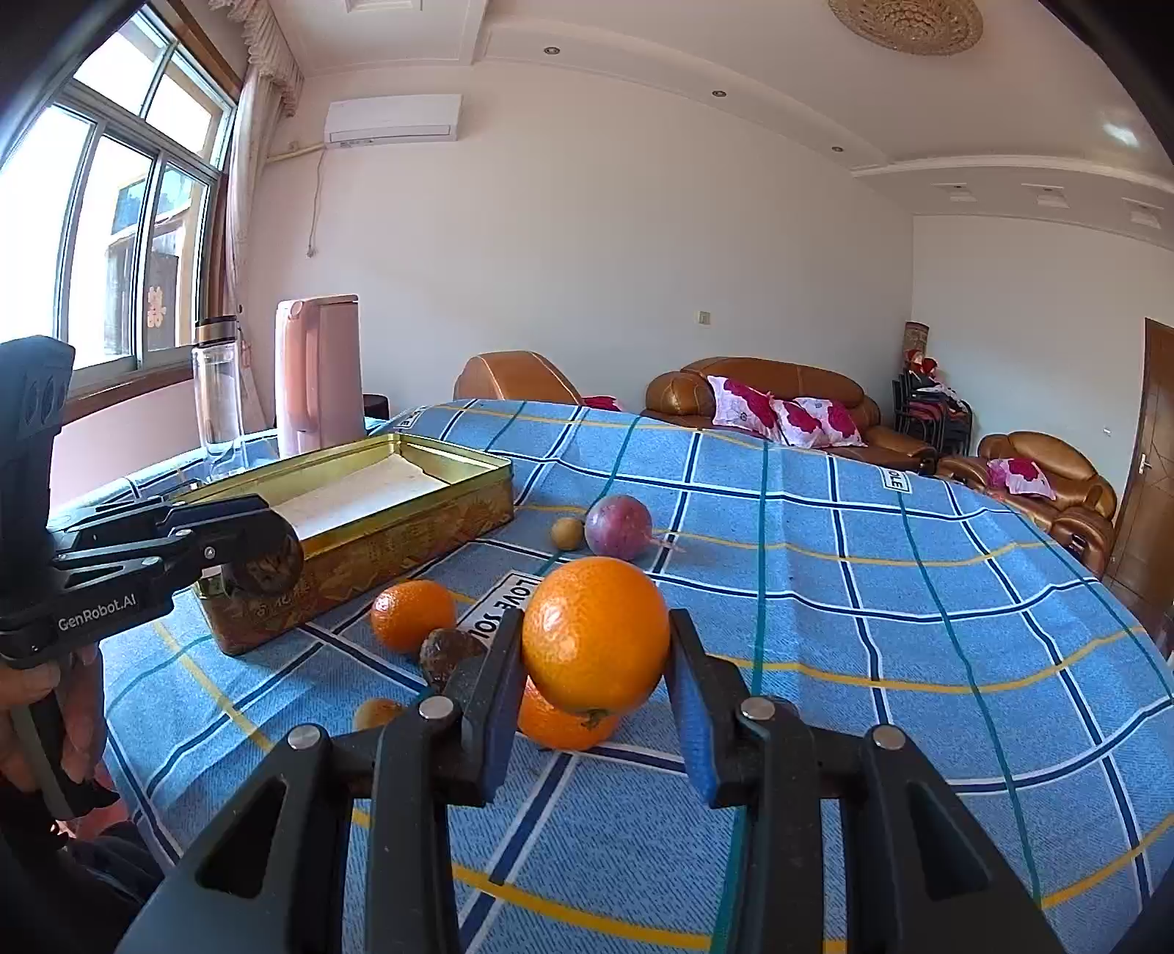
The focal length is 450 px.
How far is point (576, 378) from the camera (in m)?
2.710
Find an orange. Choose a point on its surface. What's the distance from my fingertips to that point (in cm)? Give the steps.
Where the fingertips would meet: pixel (596, 629), depth: about 12.9 cm
Orange: pixel (596, 617), depth: about 9.4 cm
Forward = object depth - fingertip depth = 9.4 - 12.9 = -3.5 cm
Right of the fingertips: about 0.0 cm
Down from the fingertips: about -1.3 cm
Total distance = sqrt(forward^2 + right^2 + down^2) = sqrt((-3.5)^2 + 0.0^2 + (-1.3)^2) = 3.7 cm
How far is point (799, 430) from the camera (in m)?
2.437
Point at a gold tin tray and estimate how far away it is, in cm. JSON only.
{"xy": [352, 558], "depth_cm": 26.1}
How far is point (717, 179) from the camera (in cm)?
244.4
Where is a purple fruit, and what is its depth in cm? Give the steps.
Location: (617, 528)
Edge pixels: (585, 527), (651, 527)
Apparent size = 651 - 585 = 66 px
Actual size: about 4.9 cm
Depth = focal length * actual size / apparent size = 450 * 4.9 / 66 = 33.4 cm
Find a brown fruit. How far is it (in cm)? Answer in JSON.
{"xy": [446, 647], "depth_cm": 19.1}
